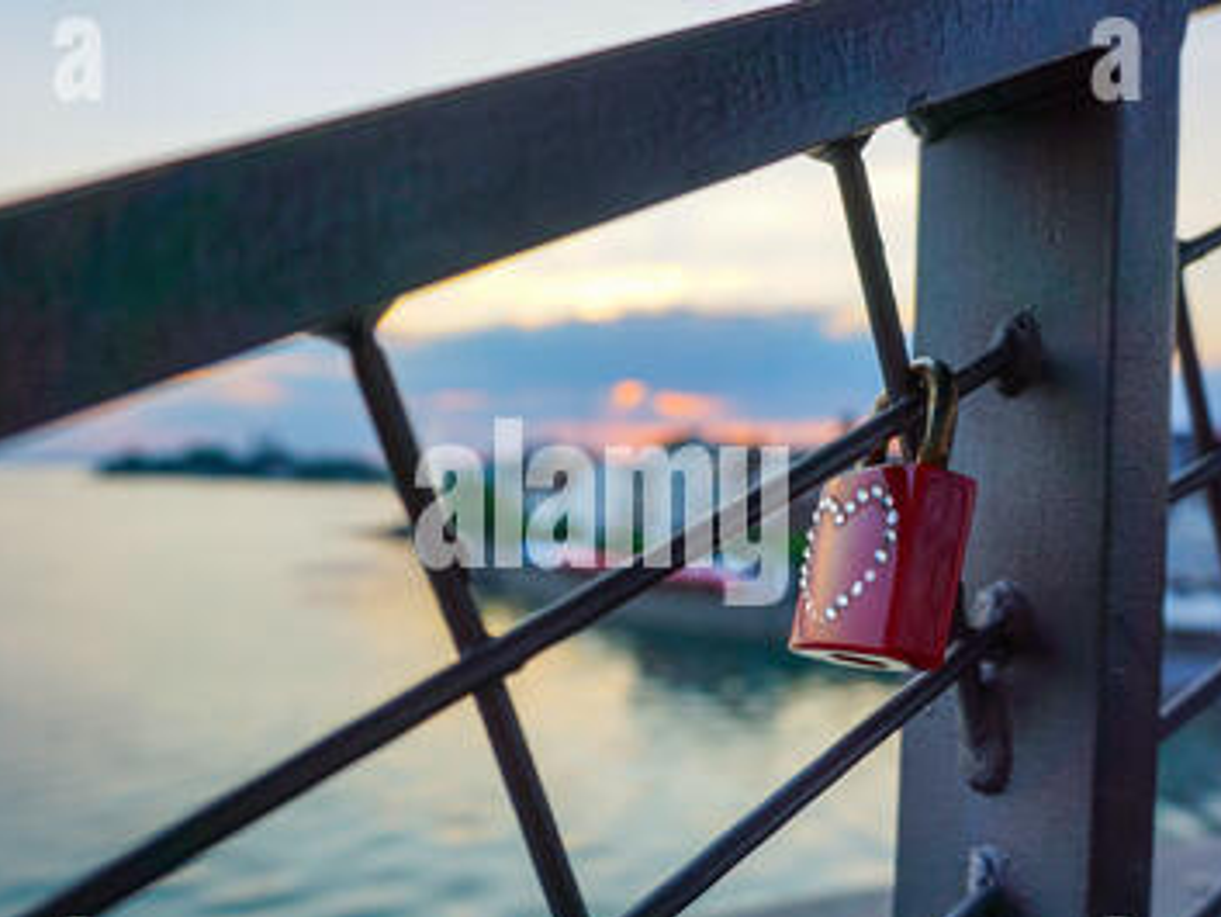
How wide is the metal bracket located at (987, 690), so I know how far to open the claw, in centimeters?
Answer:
1.1 centimeters
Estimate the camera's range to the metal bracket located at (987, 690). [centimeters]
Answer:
42.5 centimeters
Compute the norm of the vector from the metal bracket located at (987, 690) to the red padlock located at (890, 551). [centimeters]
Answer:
9.1 centimeters
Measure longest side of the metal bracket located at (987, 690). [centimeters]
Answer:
5.1 centimeters
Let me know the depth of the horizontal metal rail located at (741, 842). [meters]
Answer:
0.358 meters
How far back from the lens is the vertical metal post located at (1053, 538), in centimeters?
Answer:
41.3 centimeters
